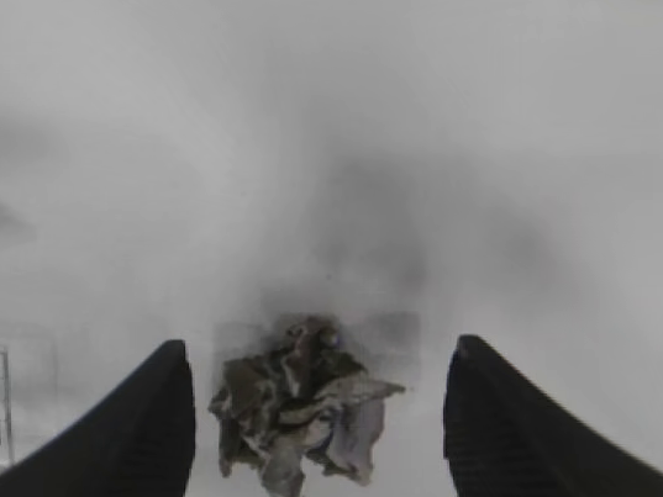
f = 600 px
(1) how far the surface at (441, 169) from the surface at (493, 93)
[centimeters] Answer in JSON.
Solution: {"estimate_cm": 2}
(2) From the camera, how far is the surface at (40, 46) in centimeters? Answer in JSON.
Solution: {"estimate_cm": 12}
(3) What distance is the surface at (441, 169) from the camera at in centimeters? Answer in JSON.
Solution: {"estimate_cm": 13}
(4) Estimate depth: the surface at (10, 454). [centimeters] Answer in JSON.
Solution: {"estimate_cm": 14}
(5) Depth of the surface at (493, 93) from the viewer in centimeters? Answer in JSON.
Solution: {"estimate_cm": 13}
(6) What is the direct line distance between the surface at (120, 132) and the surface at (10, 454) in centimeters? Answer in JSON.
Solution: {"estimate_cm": 8}
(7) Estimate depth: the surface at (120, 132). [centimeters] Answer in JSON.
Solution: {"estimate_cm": 13}
